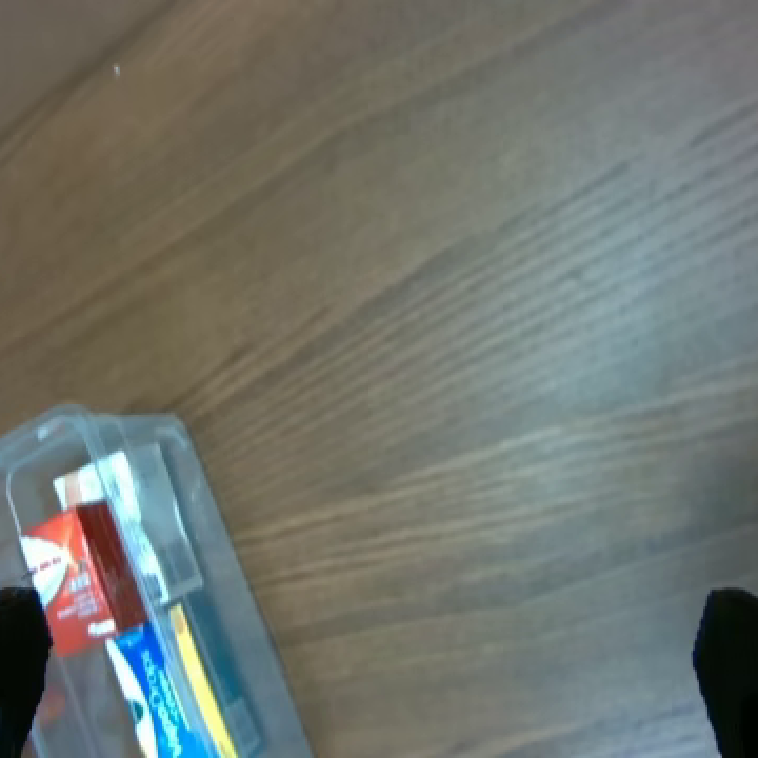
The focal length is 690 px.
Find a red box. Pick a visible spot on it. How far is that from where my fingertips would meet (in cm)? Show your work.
Where the fingertips would meet: at (361, 627), depth ≈ 9.5 cm
Red box: at (70, 546), depth ≈ 44.7 cm
Forward = object depth − fingertip depth = 44.7 − 9.5 = 35.2 cm
Right of the fingertips ≈ -19.2 cm
Down from the fingertips ≈ 7.7 cm
Distance = √(forward² + right² + down²) = √(35.2² + (-19.2)² + 7.7²) = 40.8 cm
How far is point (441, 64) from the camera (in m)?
0.408
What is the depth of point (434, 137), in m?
0.412
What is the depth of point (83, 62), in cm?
52.6
